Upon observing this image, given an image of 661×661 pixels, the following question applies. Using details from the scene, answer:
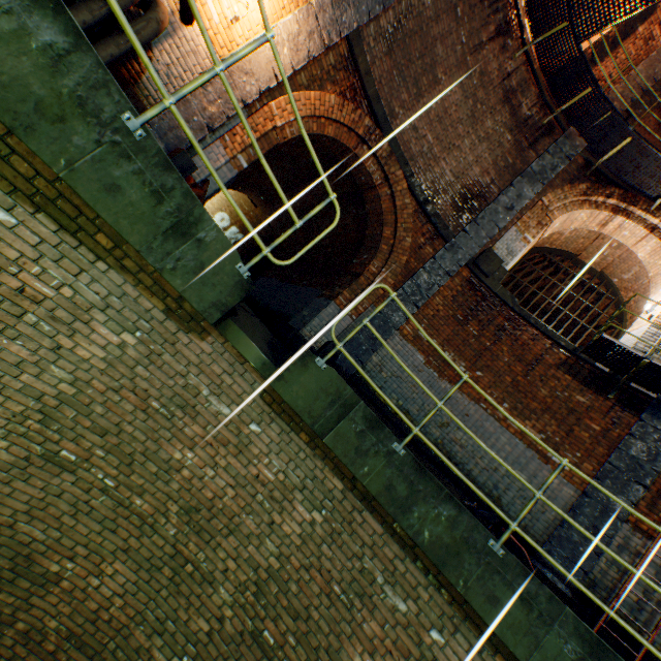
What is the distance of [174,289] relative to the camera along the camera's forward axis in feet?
11.3

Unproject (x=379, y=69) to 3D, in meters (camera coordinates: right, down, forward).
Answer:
(1.04, -5.50, 6.98)

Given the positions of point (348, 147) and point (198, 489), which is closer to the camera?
point (198, 489)

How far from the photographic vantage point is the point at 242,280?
11.3ft

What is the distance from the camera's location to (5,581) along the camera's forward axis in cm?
344

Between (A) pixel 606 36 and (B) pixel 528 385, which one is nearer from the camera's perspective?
(B) pixel 528 385

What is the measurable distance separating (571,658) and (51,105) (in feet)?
19.7

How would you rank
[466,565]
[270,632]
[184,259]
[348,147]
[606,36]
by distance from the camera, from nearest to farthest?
1. [184,259]
2. [466,565]
3. [270,632]
4. [348,147]
5. [606,36]

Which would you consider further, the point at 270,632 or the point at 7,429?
the point at 270,632

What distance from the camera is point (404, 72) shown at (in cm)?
730

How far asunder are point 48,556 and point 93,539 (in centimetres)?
42

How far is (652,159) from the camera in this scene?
8.36m

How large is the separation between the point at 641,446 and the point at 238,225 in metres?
20.3

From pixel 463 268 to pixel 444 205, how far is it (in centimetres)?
166

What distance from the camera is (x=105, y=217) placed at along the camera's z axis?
2561 millimetres

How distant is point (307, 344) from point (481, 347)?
428 centimetres

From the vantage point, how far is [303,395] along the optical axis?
3.97 metres

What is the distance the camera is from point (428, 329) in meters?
8.05

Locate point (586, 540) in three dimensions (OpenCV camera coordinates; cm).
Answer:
(453, 372, 586)

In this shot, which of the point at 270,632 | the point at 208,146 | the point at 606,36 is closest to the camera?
the point at 270,632

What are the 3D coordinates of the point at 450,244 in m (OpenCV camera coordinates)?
(2.98, -2.14, 8.20)

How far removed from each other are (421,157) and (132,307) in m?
7.47

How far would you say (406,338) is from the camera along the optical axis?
26.1 ft
